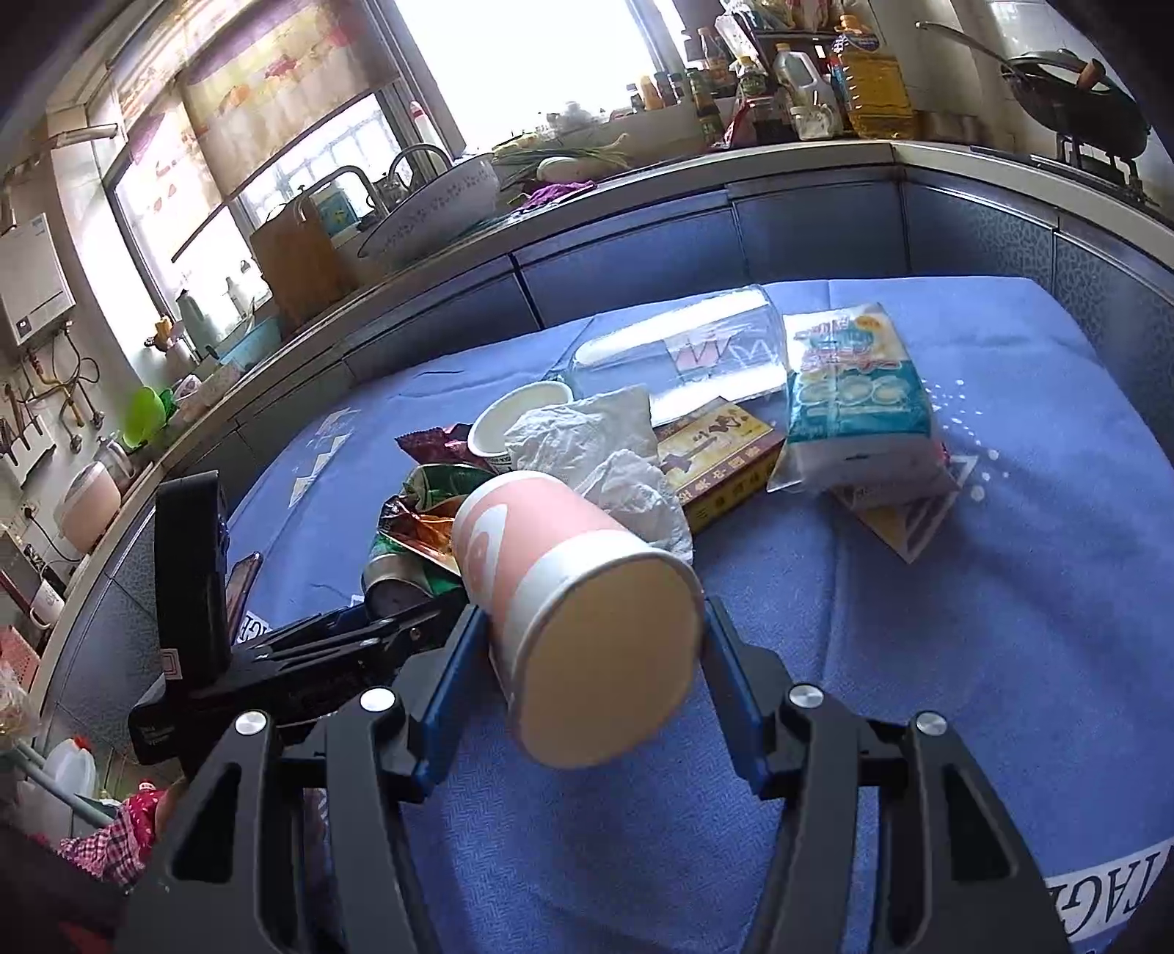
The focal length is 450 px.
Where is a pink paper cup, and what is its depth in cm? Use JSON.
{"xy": [580, 617], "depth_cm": 9.4}
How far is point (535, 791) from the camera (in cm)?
16.4
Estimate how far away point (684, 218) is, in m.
0.632
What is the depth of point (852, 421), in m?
0.154
